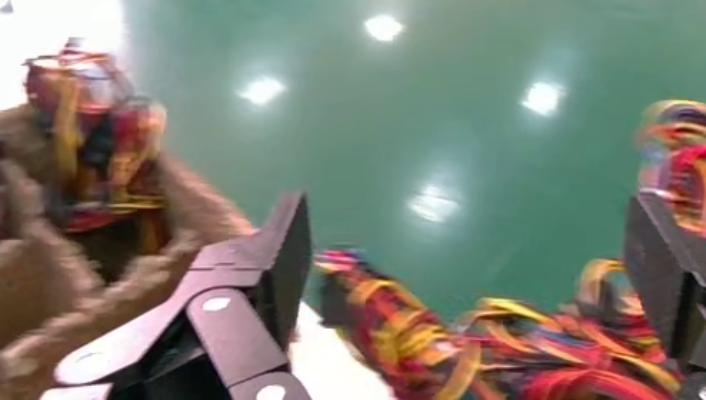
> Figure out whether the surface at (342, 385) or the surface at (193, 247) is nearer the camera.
Of the surface at (193, 247) and the surface at (342, 385), the lower depth value goes to the surface at (193, 247).
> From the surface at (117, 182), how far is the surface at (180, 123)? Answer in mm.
The direct distance between the surface at (117, 182) and the surface at (180, 123) works out to 1562 mm.
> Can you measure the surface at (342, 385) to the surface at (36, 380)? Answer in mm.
The vector from the surface at (342, 385) to the surface at (36, 380) has a length of 301 mm.
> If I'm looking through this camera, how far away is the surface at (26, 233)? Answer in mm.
In this image, the depth of the surface at (26, 233) is roughly 457 mm.
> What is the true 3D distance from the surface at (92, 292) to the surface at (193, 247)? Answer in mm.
distance from the surface at (92, 292) to the surface at (193, 247) is roughly 70 mm
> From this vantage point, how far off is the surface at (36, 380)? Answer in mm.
The surface at (36, 380) sits 402 mm from the camera.
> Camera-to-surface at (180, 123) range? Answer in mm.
The picture puts the surface at (180, 123) at a depth of 1968 mm.
